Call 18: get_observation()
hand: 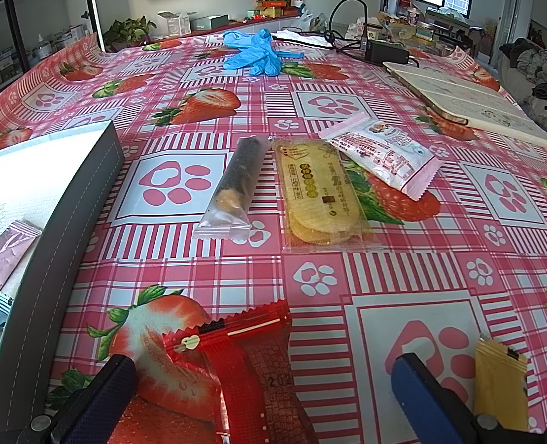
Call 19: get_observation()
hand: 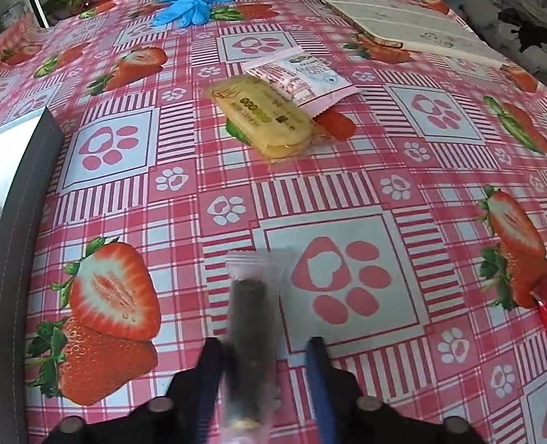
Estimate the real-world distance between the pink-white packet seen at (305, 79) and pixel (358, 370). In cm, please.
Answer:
~18.2cm
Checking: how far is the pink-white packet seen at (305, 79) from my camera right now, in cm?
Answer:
~19.5cm
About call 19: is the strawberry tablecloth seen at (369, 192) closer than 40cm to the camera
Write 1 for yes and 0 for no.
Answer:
1
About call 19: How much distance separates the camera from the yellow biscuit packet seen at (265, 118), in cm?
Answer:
~17.6cm
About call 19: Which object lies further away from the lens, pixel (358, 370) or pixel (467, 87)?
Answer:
Pixel (467, 87)
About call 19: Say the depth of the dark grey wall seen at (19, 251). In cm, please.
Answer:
~12.5cm
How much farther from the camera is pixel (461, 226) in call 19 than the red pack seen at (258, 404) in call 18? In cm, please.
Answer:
8.3cm
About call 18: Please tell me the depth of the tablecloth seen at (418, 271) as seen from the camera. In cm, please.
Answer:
~14.0cm
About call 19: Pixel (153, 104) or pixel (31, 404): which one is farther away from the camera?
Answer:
Pixel (153, 104)
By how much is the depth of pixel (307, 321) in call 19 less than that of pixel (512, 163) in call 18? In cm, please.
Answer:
11.1cm
